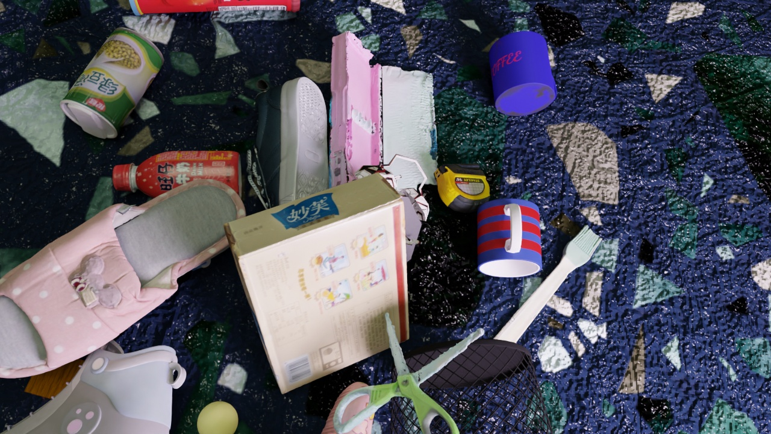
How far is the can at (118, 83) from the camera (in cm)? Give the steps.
Endpoints: (147, 38), (81, 128)
True size ≈ 13.3 cm
Apparent size = √((147 - 81)² + (128 - 38)²) = 112 px
Focal length ≈ 550 px
Distance from the camera = focal length · true size / apparent size = 550 · 13.3 / 112 = 65.3 cm
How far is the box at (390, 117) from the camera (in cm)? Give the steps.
Endpoints: (347, 31), (347, 182)
True size ≈ 19.5 cm
Apparent size = 182 - 31 = 151 px
Distance from the camera = focal length · true size / apparent size = 550 · 19.5 / 151 = 71.0 cm
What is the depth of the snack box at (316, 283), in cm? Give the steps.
Endpoints: (303, 197), (357, 362)
True size ≈ 17.2 cm
Apparent size = √((357 - 303)² + (362 - 197)²) = 174 px
Distance from the camera = focal length · true size / apparent size = 550 · 17.2 / 174 = 54.4 cm
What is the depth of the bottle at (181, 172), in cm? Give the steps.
Endpoints: (111, 175), (241, 171)
True size ≈ 15.0 cm
Apparent size = √((241 - 111)² + (175 - 171)²) = 130 px
Distance from the camera = focal length · true size / apparent size = 550 · 15.0 / 130 = 63.5 cm
